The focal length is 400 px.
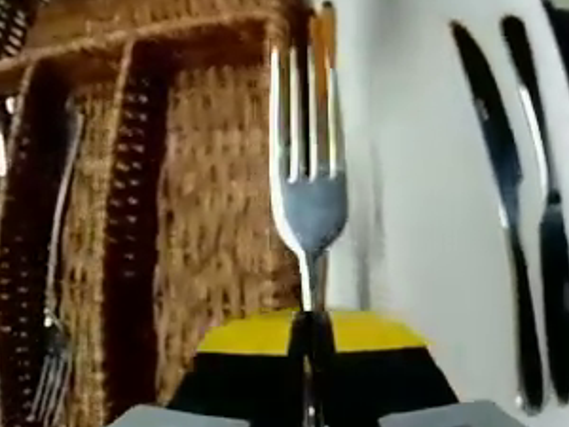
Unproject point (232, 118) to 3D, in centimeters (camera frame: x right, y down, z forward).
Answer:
(-2.9, -5.1, 21.4)

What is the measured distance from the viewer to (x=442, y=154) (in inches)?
7.63

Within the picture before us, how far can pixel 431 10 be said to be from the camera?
8.08 inches

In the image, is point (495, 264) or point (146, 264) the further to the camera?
point (146, 264)

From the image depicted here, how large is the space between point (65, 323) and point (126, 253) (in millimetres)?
78

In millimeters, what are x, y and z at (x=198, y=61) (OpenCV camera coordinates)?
(-50, -86, 215)

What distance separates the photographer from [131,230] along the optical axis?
195 millimetres

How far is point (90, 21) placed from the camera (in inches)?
9.94

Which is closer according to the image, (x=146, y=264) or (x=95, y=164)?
(x=146, y=264)

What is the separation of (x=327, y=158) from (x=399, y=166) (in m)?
0.071

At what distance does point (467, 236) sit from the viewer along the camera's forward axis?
186mm

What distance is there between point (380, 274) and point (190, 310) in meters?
0.098

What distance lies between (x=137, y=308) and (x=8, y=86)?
0.191 metres

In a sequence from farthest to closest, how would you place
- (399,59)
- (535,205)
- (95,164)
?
(95,164)
(399,59)
(535,205)

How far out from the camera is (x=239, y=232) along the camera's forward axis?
0.204 meters

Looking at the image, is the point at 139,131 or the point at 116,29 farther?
the point at 116,29

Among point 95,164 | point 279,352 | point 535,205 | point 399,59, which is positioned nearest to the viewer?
point 279,352

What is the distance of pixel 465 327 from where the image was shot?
18.0cm

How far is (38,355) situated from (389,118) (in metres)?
0.256

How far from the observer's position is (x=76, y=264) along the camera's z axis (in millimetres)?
219

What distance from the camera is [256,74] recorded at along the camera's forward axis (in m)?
0.215

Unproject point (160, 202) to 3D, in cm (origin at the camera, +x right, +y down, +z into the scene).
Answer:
(-6.8, -0.5, 21.4)

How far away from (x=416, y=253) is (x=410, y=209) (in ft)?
0.072
